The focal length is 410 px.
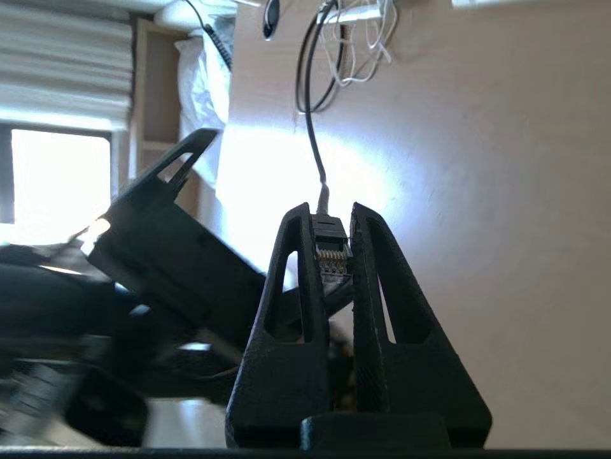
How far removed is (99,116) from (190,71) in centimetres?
58.9

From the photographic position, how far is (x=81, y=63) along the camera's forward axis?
201.9 centimetres

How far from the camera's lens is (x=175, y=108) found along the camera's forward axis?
2.136 meters

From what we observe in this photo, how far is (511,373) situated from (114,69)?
2279 millimetres

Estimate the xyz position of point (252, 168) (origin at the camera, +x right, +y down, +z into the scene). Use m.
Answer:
(-0.113, -0.130, 0.880)

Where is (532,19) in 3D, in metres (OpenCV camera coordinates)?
(0.191, -0.177, 0.349)

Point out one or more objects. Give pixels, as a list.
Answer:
- ethernet cable (329, 245)

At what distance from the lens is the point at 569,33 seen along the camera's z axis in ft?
1.060

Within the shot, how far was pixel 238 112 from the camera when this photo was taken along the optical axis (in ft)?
3.143

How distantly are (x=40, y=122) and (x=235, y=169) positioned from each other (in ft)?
5.403

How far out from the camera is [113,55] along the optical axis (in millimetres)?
2063

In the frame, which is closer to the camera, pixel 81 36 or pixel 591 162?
pixel 591 162

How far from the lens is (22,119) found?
6.594 ft

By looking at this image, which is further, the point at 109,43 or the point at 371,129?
the point at 109,43

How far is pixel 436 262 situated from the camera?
437 mm

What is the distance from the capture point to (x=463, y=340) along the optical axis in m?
0.407

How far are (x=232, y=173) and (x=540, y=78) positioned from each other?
29.74 inches

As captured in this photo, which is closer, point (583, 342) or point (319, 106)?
point (583, 342)
